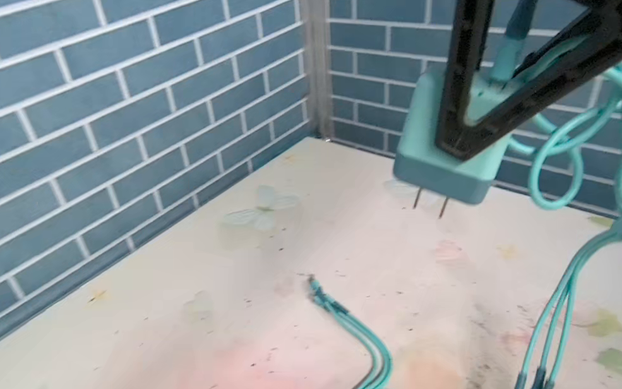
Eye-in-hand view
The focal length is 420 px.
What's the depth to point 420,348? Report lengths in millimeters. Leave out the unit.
411
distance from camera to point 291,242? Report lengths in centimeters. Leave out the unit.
55.2
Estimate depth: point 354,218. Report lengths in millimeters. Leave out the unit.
588
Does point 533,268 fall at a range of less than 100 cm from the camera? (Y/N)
Y
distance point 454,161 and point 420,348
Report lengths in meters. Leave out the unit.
0.271
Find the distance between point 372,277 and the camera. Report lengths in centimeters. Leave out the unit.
49.2
